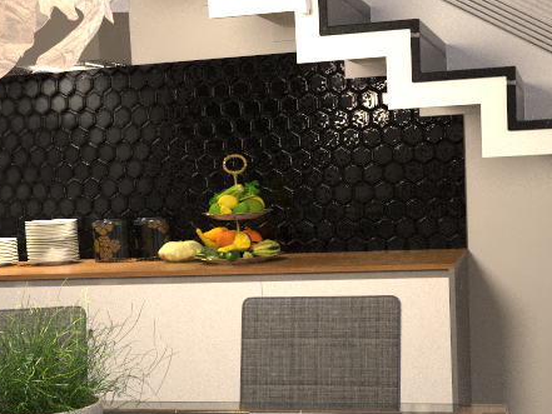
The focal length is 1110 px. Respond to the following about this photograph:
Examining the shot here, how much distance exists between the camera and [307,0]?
12.0 ft

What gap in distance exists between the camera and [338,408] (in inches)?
97.4

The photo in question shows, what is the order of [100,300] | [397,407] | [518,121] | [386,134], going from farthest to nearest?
[386,134] > [100,300] > [518,121] > [397,407]

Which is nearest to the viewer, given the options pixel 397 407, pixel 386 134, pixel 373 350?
pixel 397 407

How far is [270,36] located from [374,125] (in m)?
0.57

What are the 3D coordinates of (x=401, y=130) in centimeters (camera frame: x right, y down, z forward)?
(50, -30, 451)

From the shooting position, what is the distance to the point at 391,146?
14.8 ft

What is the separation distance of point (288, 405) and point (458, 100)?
4.71 feet

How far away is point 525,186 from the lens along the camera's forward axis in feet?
14.5

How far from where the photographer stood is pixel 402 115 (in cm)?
451

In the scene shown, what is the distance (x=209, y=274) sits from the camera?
411cm

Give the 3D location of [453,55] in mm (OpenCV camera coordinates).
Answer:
(700, -593, 4466)

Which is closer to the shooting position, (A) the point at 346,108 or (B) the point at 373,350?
(B) the point at 373,350

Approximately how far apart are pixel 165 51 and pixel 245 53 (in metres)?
0.35

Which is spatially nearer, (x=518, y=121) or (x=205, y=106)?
(x=518, y=121)

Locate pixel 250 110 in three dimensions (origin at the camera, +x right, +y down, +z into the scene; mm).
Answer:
(-105, -398, 4658)

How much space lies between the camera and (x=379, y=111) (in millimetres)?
4527

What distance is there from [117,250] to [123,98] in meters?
0.66

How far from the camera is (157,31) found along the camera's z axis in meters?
4.76

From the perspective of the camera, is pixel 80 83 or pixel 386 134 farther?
pixel 80 83

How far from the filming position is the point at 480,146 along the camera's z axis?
4.46 metres

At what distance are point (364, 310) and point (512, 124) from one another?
100cm

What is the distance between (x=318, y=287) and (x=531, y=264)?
96 cm
